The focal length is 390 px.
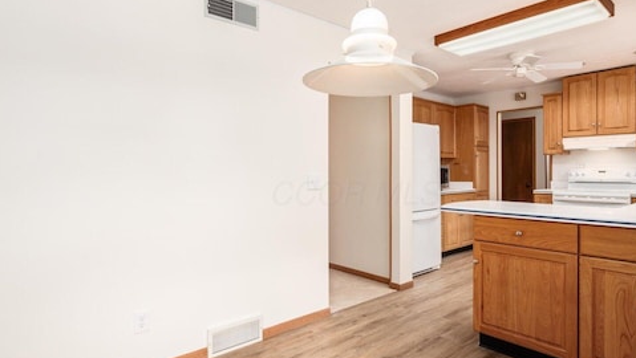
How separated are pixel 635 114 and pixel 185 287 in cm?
506

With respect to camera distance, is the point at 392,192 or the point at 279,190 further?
the point at 392,192

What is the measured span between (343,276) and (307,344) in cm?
179

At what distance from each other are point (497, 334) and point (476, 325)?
158 millimetres

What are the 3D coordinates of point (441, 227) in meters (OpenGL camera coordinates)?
(1.65, -0.65, -5.04)

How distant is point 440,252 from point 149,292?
338 cm

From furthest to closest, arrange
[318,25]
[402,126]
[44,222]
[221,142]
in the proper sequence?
1. [402,126]
2. [318,25]
3. [221,142]
4. [44,222]

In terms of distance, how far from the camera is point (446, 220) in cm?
521

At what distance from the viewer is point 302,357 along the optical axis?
8.40 ft

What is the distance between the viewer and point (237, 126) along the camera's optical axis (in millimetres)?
2780

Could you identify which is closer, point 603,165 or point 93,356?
point 93,356

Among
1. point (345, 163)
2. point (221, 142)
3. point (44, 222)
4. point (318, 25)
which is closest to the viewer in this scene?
point (44, 222)

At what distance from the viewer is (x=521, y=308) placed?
2265 millimetres

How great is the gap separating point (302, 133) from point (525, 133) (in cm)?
580

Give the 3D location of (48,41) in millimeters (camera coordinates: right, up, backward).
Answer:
(-1359, 696, -2166)

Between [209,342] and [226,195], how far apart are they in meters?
0.98

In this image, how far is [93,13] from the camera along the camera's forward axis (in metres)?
2.28

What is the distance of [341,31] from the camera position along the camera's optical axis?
11.2 ft

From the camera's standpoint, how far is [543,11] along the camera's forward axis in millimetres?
2805

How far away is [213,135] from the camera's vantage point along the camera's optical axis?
8.77ft

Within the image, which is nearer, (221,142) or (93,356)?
(93,356)

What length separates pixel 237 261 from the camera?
9.12ft

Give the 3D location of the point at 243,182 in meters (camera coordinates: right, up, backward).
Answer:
(-0.51, -0.03, -2.81)
